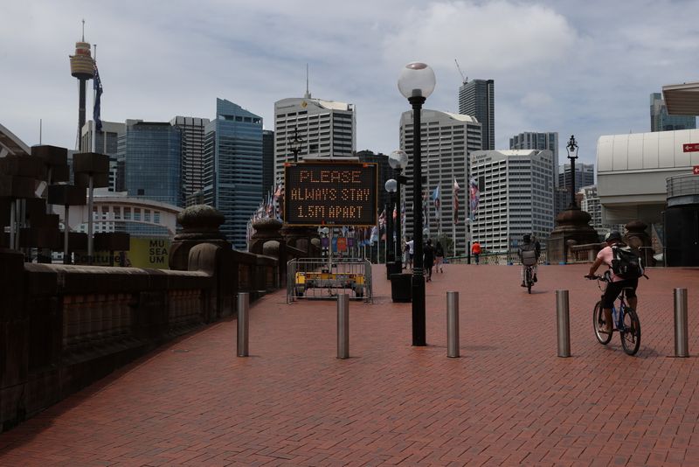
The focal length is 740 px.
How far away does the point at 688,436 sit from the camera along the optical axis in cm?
566

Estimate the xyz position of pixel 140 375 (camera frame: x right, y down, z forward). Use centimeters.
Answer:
(-246, 167, 866)

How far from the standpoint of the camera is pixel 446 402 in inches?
277

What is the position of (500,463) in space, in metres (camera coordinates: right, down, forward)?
(1.05, 1.60, 5.12)

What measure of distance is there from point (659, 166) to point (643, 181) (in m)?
1.44

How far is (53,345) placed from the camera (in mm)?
7086

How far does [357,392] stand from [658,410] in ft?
9.37

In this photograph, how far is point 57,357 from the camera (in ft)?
23.7

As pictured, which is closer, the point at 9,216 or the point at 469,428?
the point at 469,428

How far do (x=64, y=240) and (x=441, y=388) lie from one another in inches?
481

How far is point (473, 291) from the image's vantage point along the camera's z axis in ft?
70.5

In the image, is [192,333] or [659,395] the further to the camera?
[192,333]

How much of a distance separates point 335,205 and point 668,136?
39041 mm

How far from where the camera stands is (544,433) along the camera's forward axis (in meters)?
5.87

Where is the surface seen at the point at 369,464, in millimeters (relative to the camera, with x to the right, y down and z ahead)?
(137, 1613, 5129)

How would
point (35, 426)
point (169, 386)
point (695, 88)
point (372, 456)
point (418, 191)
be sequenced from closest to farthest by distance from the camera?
point (372, 456) < point (35, 426) < point (169, 386) < point (418, 191) < point (695, 88)

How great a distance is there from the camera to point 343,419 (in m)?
6.45

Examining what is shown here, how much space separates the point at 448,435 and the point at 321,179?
44.0ft

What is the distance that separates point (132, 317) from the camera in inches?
380

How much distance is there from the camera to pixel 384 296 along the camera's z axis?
20625 mm

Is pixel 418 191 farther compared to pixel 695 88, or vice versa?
pixel 695 88

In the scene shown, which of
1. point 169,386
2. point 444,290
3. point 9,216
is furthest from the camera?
point 444,290

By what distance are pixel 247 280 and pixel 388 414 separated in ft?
40.6
